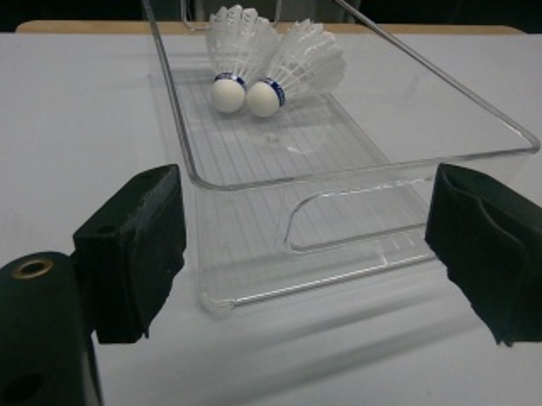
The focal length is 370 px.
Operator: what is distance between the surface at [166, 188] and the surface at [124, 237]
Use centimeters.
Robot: 2.4cm
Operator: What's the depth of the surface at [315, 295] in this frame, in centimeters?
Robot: 18.1cm
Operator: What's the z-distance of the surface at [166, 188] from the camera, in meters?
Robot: 0.094m
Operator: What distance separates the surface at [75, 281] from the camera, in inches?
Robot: 2.7in
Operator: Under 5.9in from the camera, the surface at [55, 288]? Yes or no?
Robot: Yes
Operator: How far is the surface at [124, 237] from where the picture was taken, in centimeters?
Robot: 7.2cm
